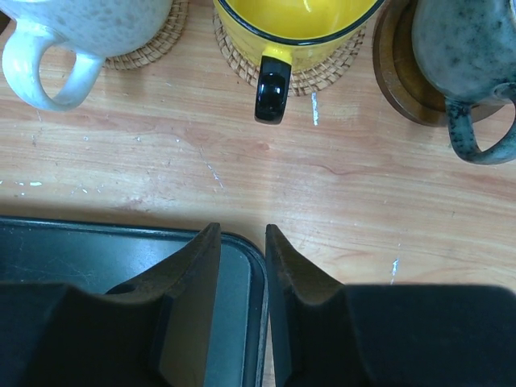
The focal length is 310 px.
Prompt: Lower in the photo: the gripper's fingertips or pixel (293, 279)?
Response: pixel (293, 279)

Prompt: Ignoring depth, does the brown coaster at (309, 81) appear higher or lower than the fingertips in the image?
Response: higher

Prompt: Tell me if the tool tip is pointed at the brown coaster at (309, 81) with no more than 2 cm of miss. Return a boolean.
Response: false

